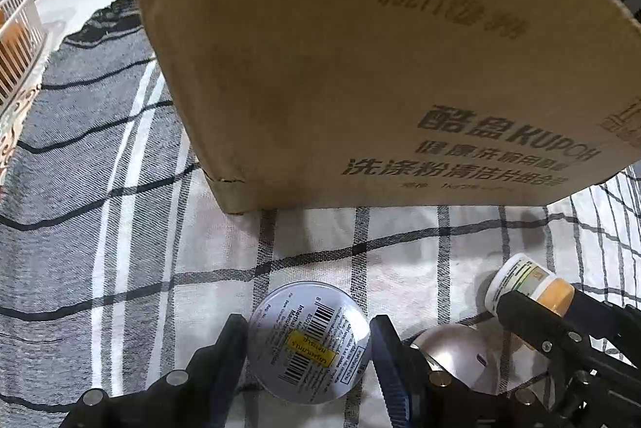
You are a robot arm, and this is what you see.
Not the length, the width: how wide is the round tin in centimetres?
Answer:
About 4.7 centimetres
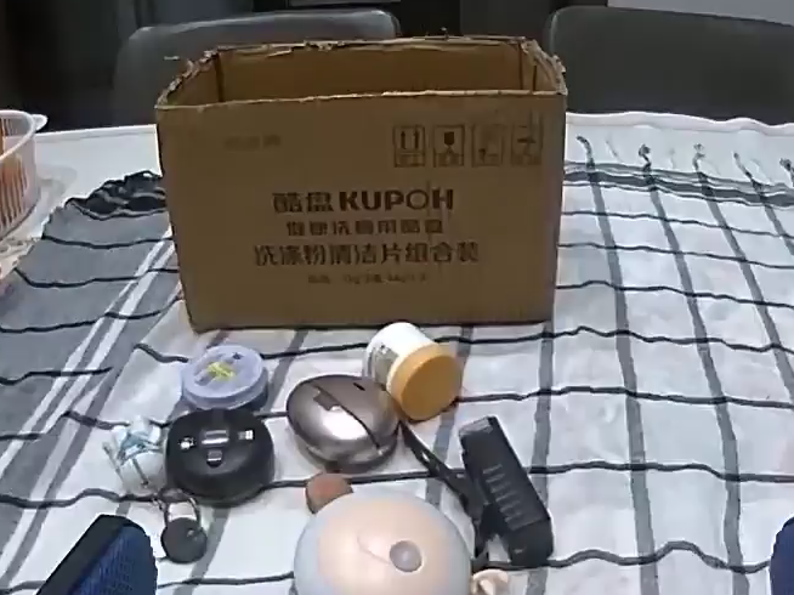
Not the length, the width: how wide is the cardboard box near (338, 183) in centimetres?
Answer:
About 22.7 centimetres
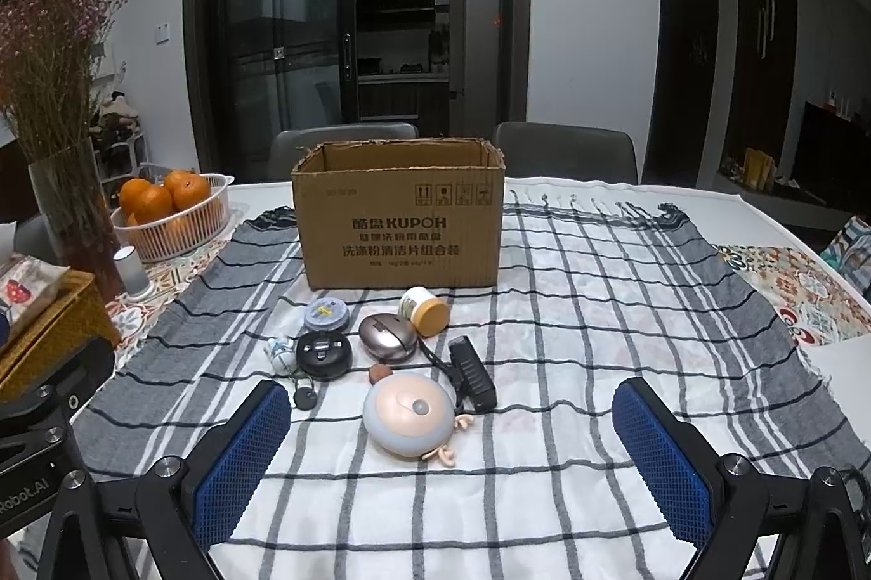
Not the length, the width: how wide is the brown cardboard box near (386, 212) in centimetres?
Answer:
About 22.6 centimetres
